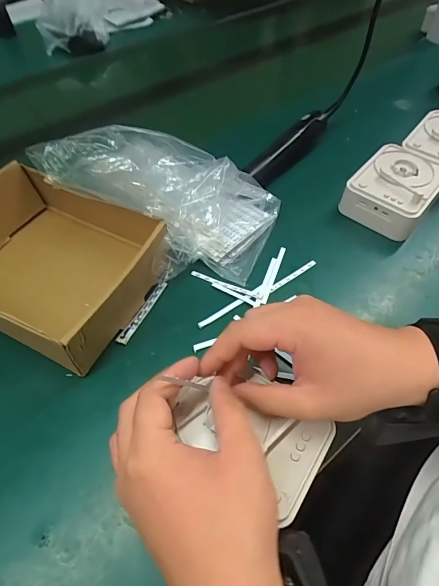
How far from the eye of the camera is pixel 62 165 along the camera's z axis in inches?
15.83

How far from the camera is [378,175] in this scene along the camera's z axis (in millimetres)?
487

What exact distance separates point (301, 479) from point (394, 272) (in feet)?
0.922

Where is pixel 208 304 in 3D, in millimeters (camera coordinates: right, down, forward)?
(-13, 13, 422)

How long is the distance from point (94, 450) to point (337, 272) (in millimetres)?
326

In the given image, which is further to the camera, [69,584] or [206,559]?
[69,584]

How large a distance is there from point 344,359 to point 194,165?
32.8 centimetres

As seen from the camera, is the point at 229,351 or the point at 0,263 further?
the point at 0,263

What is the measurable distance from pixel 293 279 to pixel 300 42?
722 mm

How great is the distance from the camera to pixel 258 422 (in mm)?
309

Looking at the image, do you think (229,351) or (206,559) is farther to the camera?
(229,351)

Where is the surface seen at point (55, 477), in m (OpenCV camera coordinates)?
(-0.138, 0.156, 0.320)

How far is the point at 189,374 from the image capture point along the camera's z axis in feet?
0.917

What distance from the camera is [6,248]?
0.456 meters

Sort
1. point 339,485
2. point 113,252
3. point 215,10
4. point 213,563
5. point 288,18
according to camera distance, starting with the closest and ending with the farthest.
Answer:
1. point 213,563
2. point 339,485
3. point 113,252
4. point 288,18
5. point 215,10

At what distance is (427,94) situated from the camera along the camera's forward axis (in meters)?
0.695

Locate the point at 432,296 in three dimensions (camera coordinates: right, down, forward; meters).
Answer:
(0.244, 0.004, 0.434)

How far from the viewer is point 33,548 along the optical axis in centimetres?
29.3

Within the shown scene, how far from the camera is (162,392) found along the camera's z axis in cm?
25.9

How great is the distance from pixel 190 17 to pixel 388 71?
1.659ft

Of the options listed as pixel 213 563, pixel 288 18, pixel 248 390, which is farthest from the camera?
pixel 288 18

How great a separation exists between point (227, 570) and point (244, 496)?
3.5cm

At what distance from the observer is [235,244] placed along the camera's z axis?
459 mm
